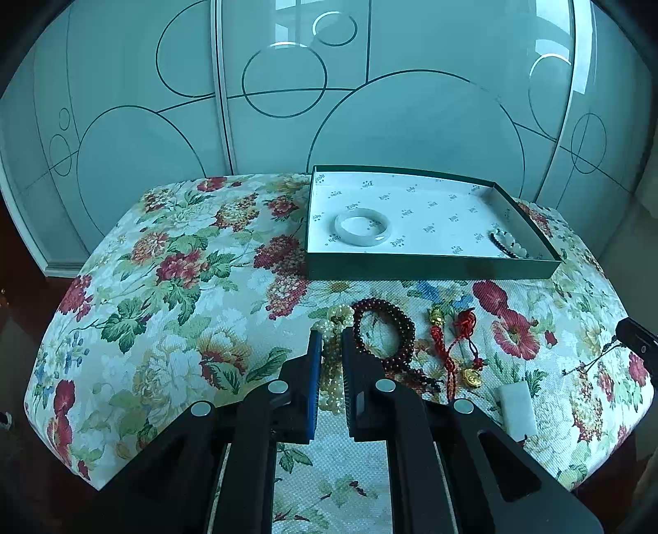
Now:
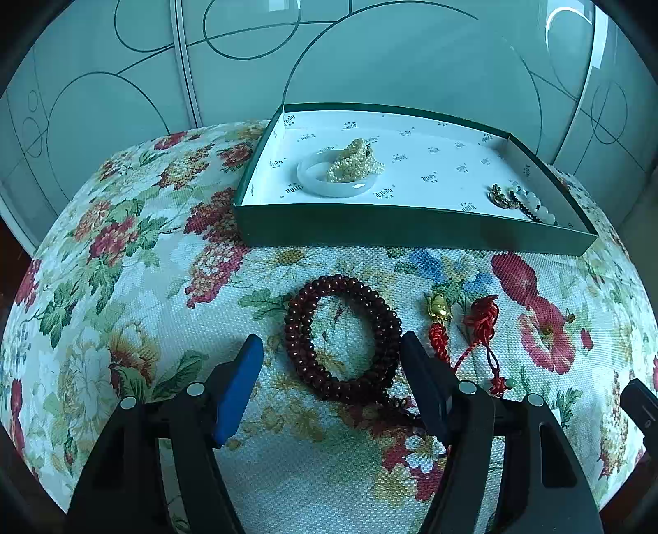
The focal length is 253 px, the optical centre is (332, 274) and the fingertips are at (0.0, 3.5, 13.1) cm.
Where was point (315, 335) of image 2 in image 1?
[361, 334]
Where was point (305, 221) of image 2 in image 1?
[349, 264]
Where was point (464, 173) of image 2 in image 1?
[455, 222]
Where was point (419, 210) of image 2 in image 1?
[422, 259]
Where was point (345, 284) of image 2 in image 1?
[379, 303]
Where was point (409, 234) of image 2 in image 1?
[416, 271]
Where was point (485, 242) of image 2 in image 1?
[469, 275]
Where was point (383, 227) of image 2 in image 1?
[399, 268]
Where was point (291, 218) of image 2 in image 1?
[340, 262]
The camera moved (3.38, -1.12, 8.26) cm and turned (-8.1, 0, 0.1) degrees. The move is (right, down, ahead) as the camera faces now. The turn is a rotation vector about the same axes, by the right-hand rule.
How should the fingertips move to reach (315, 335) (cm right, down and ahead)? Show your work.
In image 1: (361, 334)
Lens distortion: small
Without the rotation = (361, 334) rotated by (8.1, 0, -0.1) degrees = (360, 297)
Disparity in x = 360 − 315 = 45 px
Pixels from centre = 360 − 332 = 28 px
Depth = (focal length × move right − pixels from centre × move ahead) / disparity = (253 × 3.38 − 28 × 8.26) / 45 = (855.14 − 231.28) / 45 = 623.86 / 45 = 13.9 cm
Right of the camera = (x − centre x) × depth / focal length = (315 − 332) × 13.9 / 253 = -0.9 cm
Down from the camera = (y − centre y) × depth / focal length = (335 − 274) × 13.9 / 253 = 3.4 cm
Offset = (right, down, depth) − fingertips = (-0.9, 3.4, 13.9) − (0.0, 3.5, 13.1) = (-0.9, -0.1, 0.8) cm
Between the fingers? maybe
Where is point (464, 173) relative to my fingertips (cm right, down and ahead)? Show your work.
In image 1: (455, 222)
Lens distortion: too large to triangulate
Depth ≈ 23.0 cm
Right of the camera ≈ 14.3 cm
Down from the camera ≈ -10.9 cm
Offset = (right, down, depth) − fingertips = (14.3, -10.9, 23.0) − (0.0, 3.5, 13.1) = (14.3, -14.4, 9.9) cm
Between the fingers? no
